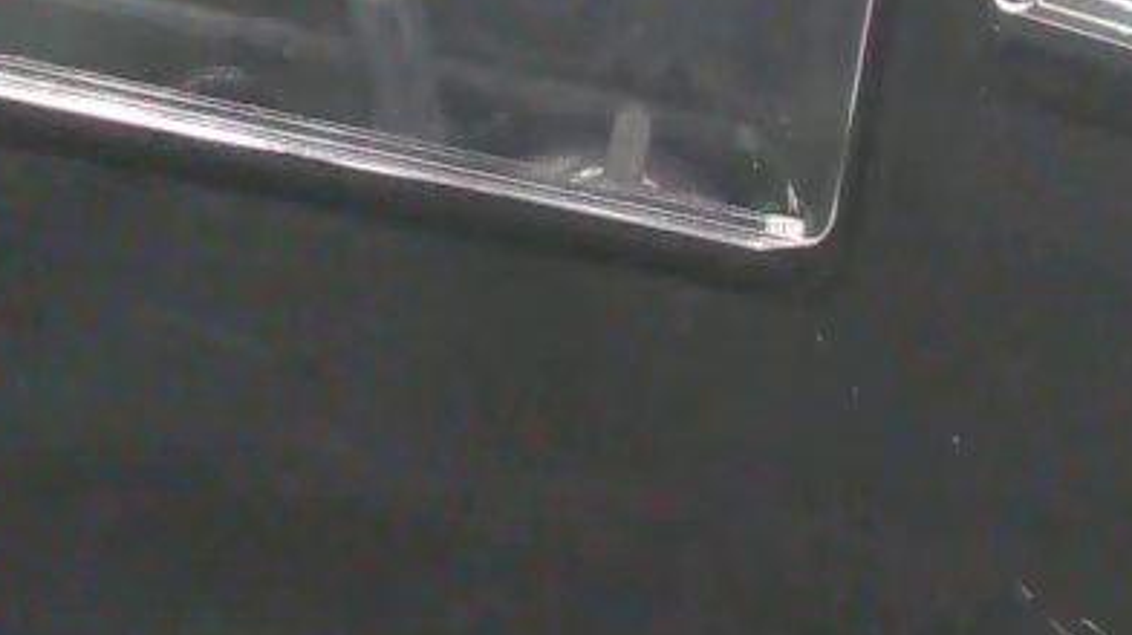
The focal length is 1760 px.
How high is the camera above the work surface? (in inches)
The camera is at 12.7 inches.
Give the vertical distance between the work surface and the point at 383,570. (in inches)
Its height is 0.0 inches.
